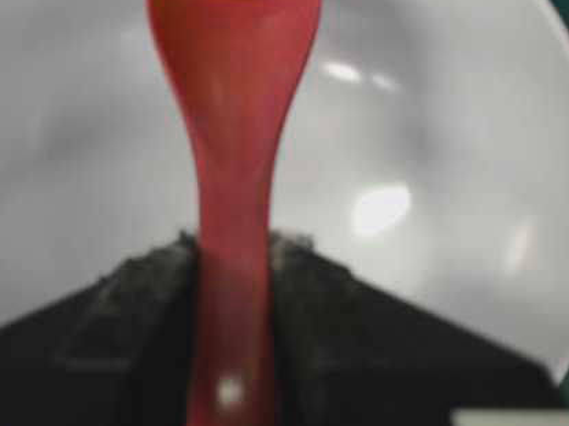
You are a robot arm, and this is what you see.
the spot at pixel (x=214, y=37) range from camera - 169mm
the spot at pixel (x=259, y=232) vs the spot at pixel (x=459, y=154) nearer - the spot at pixel (x=259, y=232)
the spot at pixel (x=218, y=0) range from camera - 170mm
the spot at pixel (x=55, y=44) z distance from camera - 232mm
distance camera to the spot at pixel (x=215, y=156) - 162mm
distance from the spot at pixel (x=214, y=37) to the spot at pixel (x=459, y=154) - 83mm
